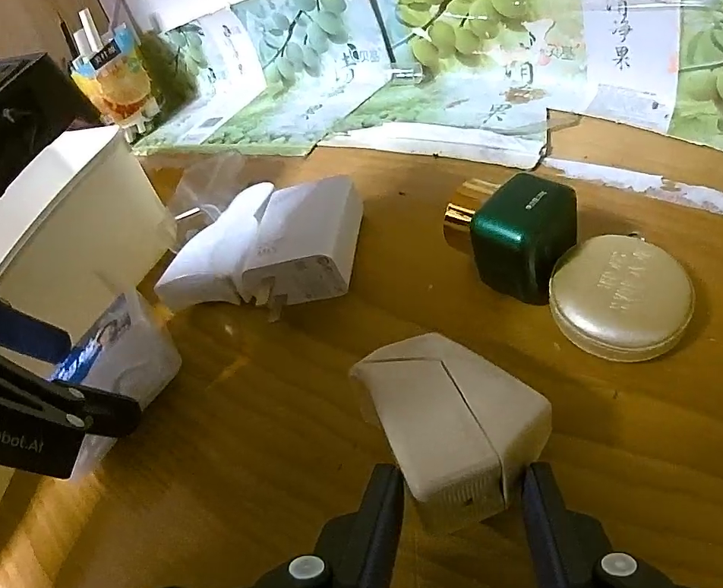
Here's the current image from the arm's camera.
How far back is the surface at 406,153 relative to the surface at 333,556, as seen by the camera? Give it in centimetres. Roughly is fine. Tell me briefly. by 18 cm
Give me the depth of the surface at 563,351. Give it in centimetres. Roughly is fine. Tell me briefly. About 15 cm.
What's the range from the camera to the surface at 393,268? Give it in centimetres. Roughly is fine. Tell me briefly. About 21 cm from the camera.
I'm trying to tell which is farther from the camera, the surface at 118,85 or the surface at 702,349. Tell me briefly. The surface at 118,85, by depth.
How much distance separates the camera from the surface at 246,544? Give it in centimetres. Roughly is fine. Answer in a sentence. The depth is 15 cm.
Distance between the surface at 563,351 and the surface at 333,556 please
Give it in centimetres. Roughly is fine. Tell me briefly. 11 cm
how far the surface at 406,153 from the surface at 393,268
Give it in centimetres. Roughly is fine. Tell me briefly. Around 9 cm, point to point.
